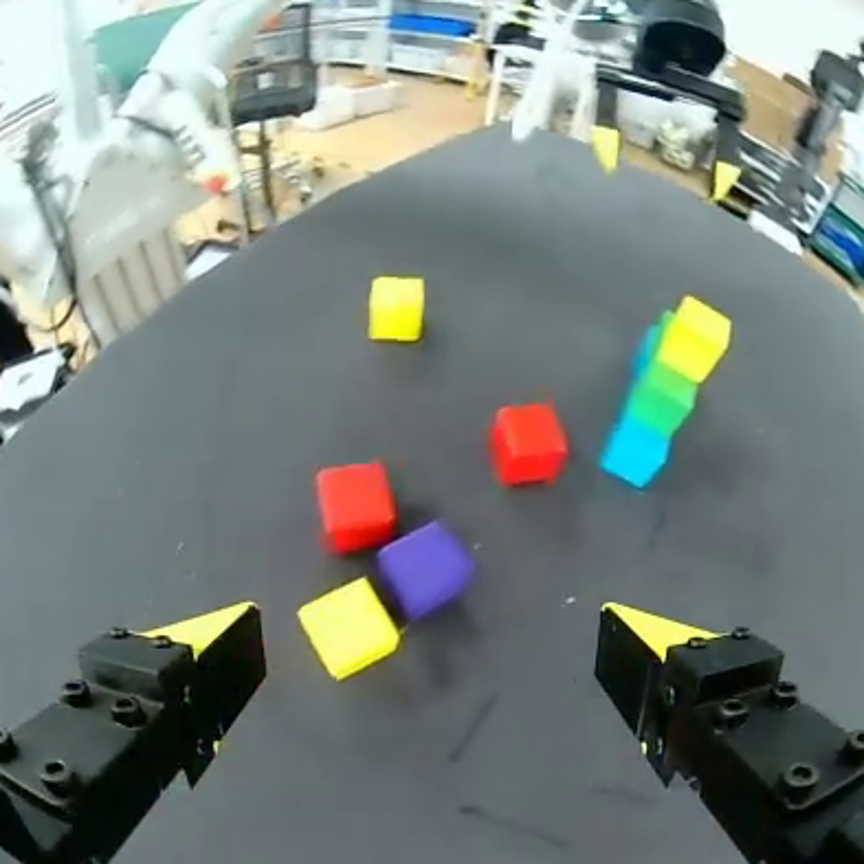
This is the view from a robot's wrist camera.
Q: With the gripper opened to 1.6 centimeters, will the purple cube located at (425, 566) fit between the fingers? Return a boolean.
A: False
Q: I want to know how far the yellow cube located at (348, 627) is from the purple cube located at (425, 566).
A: 4.1 centimeters.
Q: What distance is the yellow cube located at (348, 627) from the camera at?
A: 17.1 centimeters.
